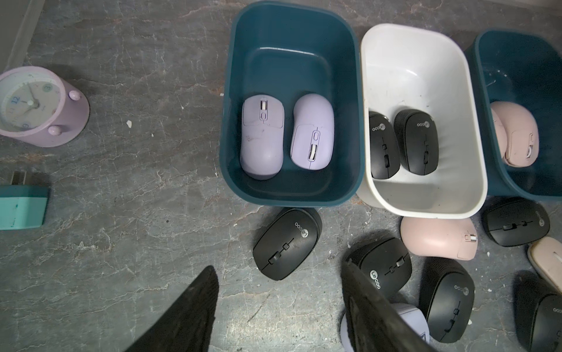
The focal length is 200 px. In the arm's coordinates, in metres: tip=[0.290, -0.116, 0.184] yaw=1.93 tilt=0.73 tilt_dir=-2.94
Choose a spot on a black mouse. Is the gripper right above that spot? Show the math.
Black mouse: pixel (287, 244)
Spot straight below the gripper: (264, 246)
Gap right in the picture ≈ 0.028 m
Gap up in the picture ≈ 0.002 m
Picture right, in the arm's axes = (cos(yaw), sin(yaw)) = (cos(1.93), sin(1.93)) = (-0.352, 0.936)
Picture up, in the arm's axes = (-sin(yaw), cos(yaw)) = (-0.936, -0.352)
Move = gap right × picture right + gap up × picture up = 0.028 × (-0.352, 0.936) + 0.002 × (-0.936, -0.352) = (-0.012, 0.026) m
Target = tip + move = (0.290, -0.116) + (-0.012, 0.026) = (0.278, -0.090) m
Distance to move = √((-0.012)² + 0.026²) = 0.029 m
Lined up (within 0.02 m)? 0.029 ≥ 0.02, so no
